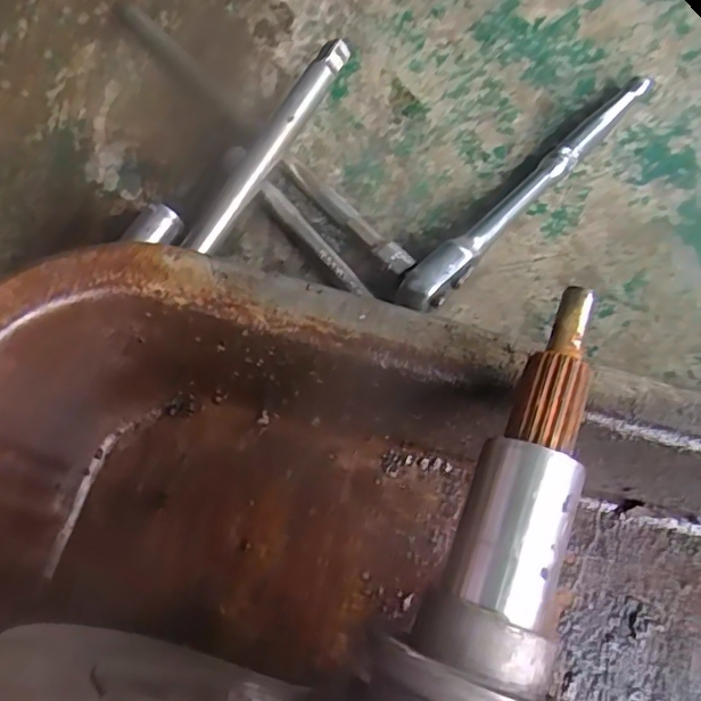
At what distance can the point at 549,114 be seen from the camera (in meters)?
0.359

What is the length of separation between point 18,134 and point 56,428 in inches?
8.20

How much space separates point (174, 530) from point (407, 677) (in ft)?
0.557

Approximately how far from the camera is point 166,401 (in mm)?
294

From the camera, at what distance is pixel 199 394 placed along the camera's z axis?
294mm

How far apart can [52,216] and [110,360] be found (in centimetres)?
14.3

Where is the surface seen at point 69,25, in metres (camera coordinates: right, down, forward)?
(-0.170, -0.197, 0.384)

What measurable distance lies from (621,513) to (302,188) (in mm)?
220

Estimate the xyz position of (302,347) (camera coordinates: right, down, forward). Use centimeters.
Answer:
(-1.6, -0.1, 21.0)

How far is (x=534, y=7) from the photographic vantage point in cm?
39.2

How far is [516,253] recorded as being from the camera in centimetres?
32.9

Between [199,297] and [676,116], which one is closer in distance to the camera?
[199,297]

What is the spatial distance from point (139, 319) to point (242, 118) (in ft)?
0.545

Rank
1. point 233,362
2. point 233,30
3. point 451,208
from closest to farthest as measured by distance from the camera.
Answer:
point 233,362 < point 451,208 < point 233,30

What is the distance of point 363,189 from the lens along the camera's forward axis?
1.152ft

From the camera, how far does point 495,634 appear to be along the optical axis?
0.479ft

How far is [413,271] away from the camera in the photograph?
30.1cm

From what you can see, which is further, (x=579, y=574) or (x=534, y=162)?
(x=534, y=162)

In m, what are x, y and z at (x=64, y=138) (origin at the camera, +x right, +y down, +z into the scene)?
(-0.161, -0.120, 0.356)

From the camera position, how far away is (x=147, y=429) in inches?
11.58

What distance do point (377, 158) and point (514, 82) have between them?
95 millimetres

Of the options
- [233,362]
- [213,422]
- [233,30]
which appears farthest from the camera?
[233,30]
